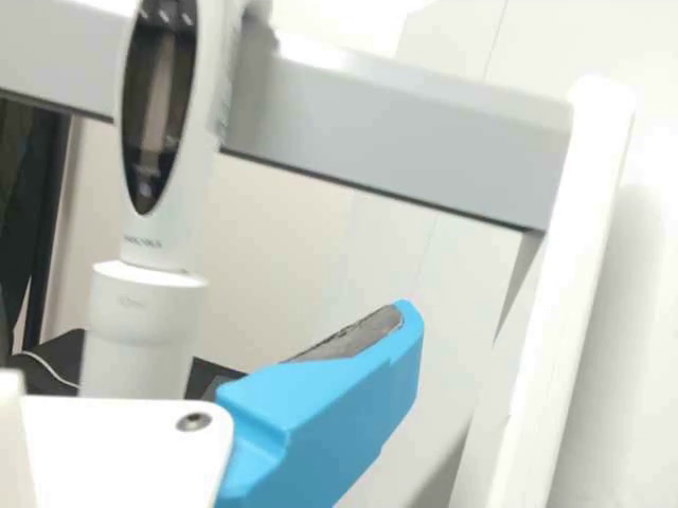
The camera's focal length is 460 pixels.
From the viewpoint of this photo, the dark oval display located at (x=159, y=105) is 144 mm away.
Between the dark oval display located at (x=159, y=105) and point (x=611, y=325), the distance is 195 mm.
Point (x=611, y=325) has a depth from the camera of 198 mm.
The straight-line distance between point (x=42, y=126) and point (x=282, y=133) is 942 mm.
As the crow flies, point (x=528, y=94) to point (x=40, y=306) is 1099 mm.
